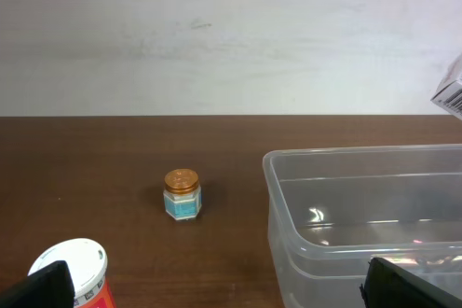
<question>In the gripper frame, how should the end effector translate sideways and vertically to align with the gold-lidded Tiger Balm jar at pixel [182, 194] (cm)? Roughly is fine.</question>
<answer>Left by 4cm, then down by 10cm</answer>
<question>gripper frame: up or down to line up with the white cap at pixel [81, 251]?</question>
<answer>Down</answer>
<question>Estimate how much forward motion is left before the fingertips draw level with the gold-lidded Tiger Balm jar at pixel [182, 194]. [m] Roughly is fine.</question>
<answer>0.22m</answer>
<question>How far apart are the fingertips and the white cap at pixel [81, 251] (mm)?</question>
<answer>101mm</answer>
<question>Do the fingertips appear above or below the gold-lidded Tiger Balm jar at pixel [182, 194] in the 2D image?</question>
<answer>Below</answer>
